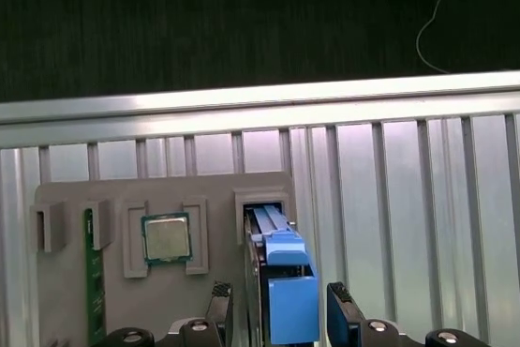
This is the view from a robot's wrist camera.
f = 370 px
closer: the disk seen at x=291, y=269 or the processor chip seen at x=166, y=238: the disk
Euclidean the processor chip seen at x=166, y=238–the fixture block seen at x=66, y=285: 9 centimeters
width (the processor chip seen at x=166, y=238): 4 centimeters
